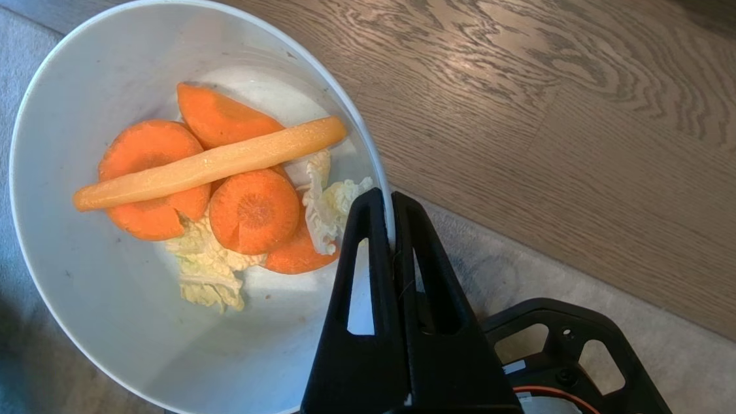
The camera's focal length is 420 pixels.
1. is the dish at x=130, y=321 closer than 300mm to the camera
Yes
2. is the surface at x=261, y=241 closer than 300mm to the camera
Yes
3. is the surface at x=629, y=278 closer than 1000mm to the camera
Yes
